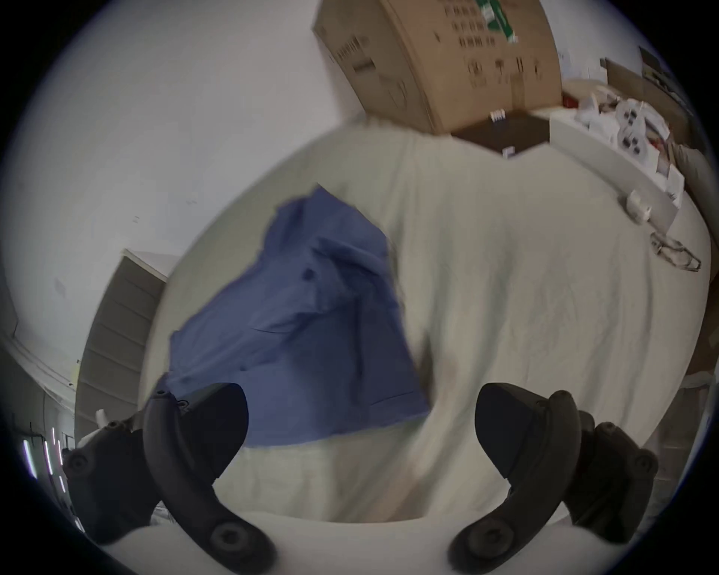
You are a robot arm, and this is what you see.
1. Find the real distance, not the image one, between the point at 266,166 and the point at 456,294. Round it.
100 cm
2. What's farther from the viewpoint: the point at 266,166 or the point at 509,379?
the point at 266,166
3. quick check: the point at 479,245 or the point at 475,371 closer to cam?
the point at 475,371
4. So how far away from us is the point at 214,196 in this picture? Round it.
84 cm
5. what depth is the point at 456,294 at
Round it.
20 cm
